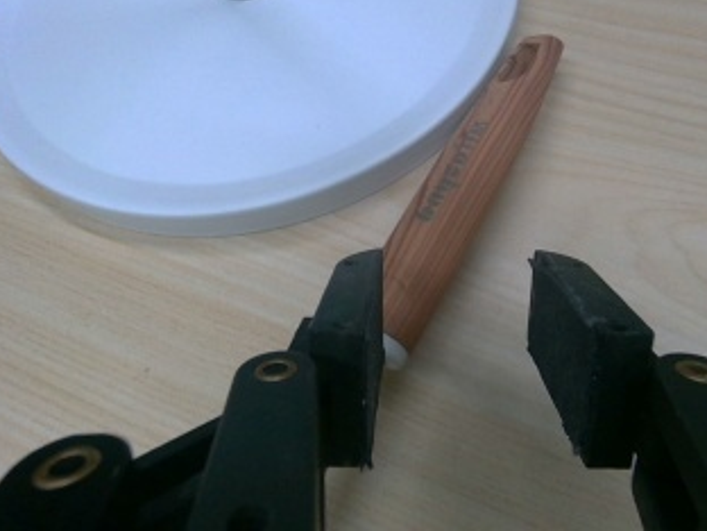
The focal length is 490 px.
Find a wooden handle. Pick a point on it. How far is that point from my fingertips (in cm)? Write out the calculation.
Where the fingertips would meet: at (455, 287), depth ≈ 11.2 cm
Wooden handle: at (429, 241), depth ≈ 13.1 cm
Ahead = object depth - fingertip depth = 13.1 - 11.2 = 1.9 cm
Right of the fingertips ≈ -0.5 cm
Down from the fingertips ≈ -1.1 cm
Straight-line distance = √(ahead² + right² + down²) = √(1.9² + (-0.5)² + (-1.1)²) = 2.3 cm
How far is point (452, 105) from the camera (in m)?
0.16
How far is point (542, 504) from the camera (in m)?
0.12
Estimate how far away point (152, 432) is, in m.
0.13
